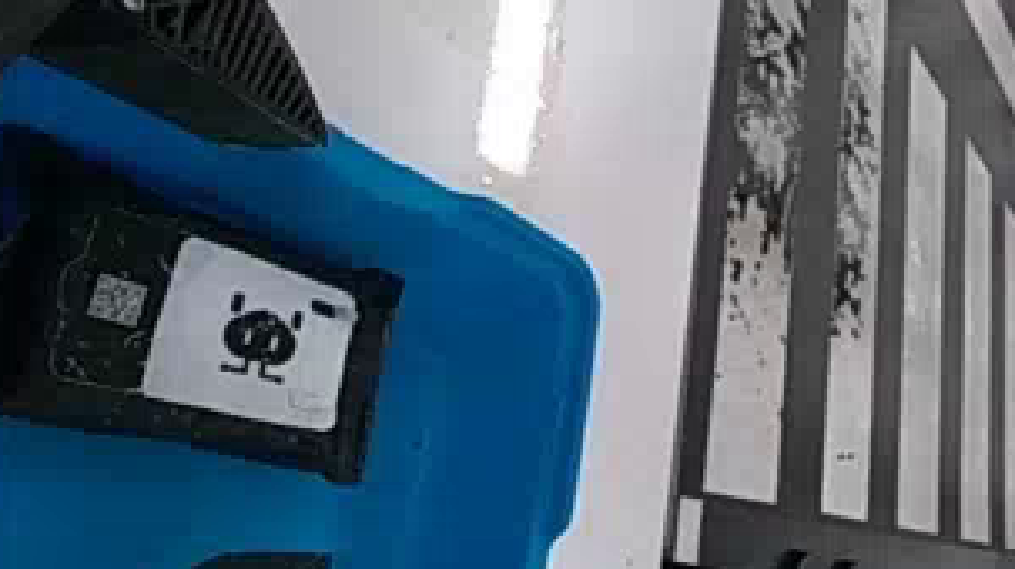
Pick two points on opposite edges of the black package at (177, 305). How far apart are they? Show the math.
Real span ≈ 7.6 cm
Endpoints: (149, 436), (197, 213)
Span in pixels = √((197 - 149)² + (436 - 213)²) = 228 px
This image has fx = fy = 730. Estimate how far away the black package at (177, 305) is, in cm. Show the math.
Depth = focal length × real span / span in pixels = 730 × 7.6 / 228 = 24.3 cm
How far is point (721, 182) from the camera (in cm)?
202.1
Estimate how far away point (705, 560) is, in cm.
184.6
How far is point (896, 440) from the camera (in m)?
2.951
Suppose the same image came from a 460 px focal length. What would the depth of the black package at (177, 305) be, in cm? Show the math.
Depth = focal length × real span / span in pixels = 460 × 7.6 / 228 = 15.3 cm
